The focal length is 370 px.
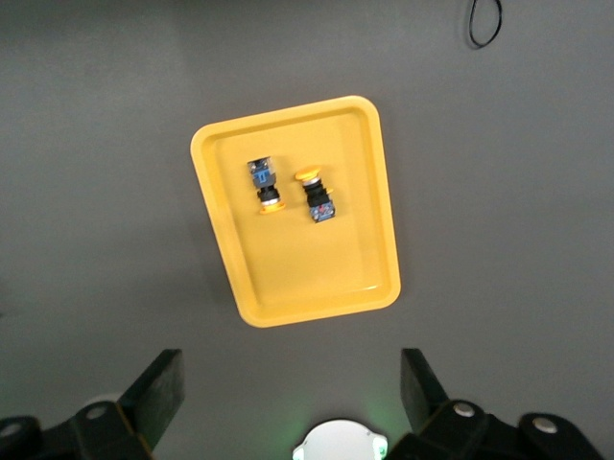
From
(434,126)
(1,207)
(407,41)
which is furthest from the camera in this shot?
(1,207)

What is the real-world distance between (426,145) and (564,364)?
19.46 inches

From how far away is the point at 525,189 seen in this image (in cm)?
56.6

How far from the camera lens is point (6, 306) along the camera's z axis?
2.110ft

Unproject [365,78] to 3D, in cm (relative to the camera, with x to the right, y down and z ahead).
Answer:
(7.7, -21.4, 51.5)

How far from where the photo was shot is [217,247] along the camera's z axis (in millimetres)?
604

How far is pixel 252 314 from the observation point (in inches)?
24.26

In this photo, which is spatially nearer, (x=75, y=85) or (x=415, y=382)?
(x=415, y=382)

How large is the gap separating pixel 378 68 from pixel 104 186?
44.5 cm

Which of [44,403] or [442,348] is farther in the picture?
[44,403]

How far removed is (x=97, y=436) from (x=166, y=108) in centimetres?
51.7

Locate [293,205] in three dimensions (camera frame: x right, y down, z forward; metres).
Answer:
(-0.026, -0.040, 0.576)

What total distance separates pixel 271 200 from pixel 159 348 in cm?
36.1

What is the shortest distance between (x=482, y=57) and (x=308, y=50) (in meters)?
0.238

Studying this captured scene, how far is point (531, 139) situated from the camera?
0.541 meters

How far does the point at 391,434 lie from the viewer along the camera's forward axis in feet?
2.418

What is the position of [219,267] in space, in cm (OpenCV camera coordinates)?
(-15.0, 6.0, 61.6)

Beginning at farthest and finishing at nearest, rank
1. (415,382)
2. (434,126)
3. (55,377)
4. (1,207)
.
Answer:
(55,377), (1,207), (434,126), (415,382)

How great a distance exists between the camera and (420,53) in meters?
0.503

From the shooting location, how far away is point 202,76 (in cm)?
51.5

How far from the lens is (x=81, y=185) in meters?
0.570

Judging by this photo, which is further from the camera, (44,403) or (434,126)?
(44,403)

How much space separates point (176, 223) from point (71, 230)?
17.3cm
